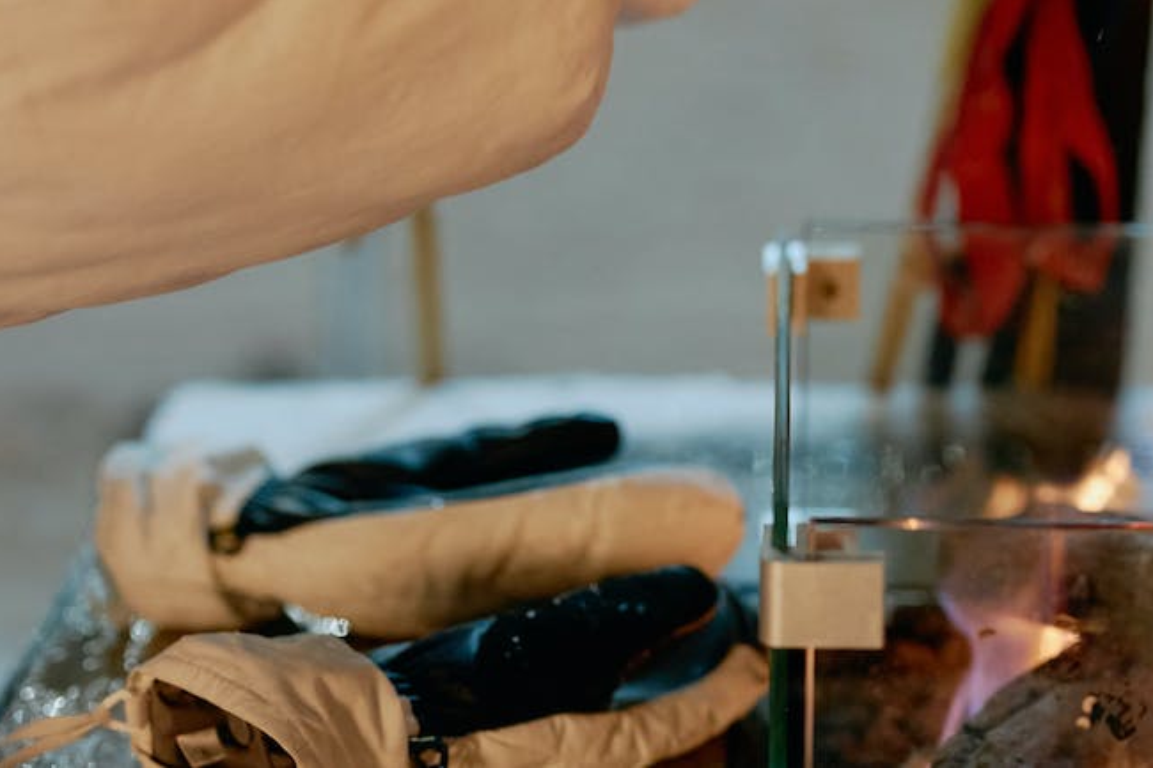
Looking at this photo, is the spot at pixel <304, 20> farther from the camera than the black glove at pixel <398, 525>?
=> no
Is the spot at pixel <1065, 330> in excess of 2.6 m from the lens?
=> no
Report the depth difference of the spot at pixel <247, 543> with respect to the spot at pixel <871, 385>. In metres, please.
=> -0.20 m
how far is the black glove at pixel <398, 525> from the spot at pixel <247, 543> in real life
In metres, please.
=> 0.07 m
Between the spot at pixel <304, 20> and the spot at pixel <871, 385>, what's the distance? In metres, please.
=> 0.61 m
